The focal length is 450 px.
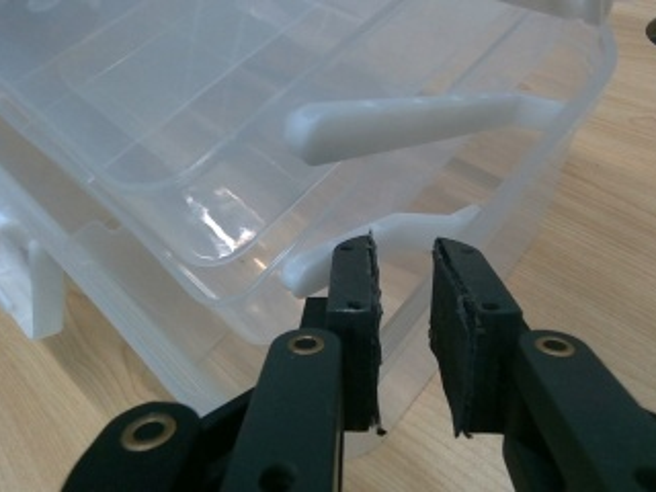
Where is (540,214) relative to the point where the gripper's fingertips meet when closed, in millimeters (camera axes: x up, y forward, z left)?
(23, 112, -92)

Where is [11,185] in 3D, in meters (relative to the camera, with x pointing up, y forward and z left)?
(0.022, 0.171, 0.115)

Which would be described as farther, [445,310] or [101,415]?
[101,415]

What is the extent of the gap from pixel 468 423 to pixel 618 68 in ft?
1.006

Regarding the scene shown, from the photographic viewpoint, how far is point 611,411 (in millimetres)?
52

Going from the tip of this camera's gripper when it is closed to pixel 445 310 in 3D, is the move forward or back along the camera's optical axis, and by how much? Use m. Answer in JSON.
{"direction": "back", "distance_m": 0.025}

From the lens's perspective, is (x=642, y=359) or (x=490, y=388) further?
(x=642, y=359)

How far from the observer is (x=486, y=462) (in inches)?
6.80

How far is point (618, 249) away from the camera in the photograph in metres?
0.212

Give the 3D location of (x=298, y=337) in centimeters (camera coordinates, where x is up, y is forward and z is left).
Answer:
(-1.5, 7.3, 0.5)

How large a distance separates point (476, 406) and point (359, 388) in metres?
0.020

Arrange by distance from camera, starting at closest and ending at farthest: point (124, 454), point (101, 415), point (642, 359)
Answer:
point (124, 454) < point (642, 359) < point (101, 415)

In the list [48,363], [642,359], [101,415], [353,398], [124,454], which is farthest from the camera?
[48,363]

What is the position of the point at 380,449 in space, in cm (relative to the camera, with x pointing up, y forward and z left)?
(-8.5, 18.4, -2.2)

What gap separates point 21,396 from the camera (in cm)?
23.1

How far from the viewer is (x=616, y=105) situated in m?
0.264

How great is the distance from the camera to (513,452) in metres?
0.067

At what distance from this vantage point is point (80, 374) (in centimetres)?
23.1

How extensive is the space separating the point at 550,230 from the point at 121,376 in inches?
9.01

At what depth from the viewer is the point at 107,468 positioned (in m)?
0.052

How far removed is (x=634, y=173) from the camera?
234 millimetres

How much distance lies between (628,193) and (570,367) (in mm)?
215

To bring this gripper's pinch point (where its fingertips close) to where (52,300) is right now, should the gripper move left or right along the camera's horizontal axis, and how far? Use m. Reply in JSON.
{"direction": "left", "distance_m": 0.130}

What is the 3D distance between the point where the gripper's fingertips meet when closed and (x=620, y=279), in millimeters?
153

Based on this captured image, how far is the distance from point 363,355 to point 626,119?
0.884ft

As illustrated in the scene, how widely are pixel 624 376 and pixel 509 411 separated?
0.147m

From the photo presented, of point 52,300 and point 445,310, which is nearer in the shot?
point 445,310
